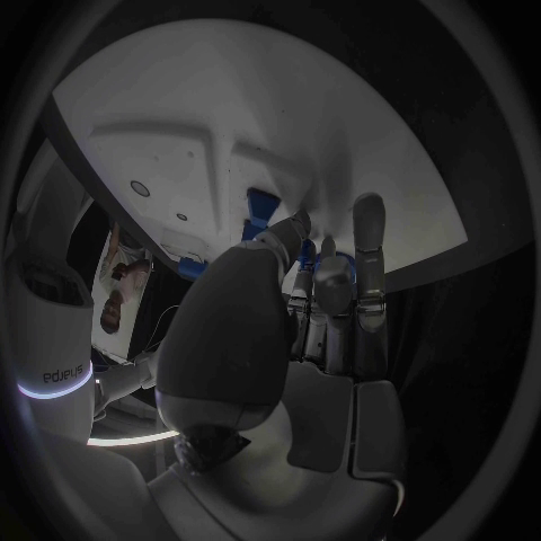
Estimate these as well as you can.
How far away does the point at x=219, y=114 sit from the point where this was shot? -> 6.2 cm
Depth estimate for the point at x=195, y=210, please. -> 13.3 cm
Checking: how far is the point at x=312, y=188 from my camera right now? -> 10.1 cm
